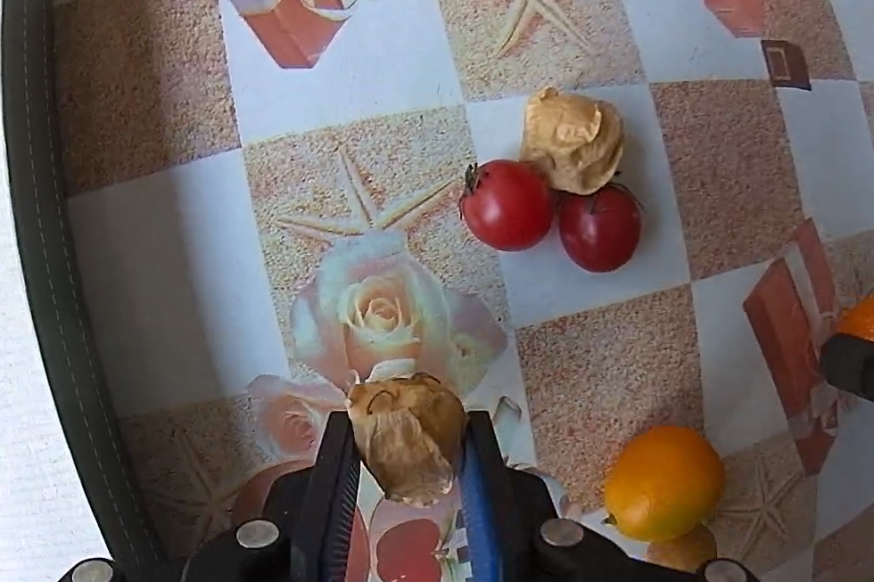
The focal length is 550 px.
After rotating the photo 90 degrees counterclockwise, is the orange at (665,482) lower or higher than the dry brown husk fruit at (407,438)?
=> higher
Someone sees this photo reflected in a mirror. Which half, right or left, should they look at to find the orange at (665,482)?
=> left
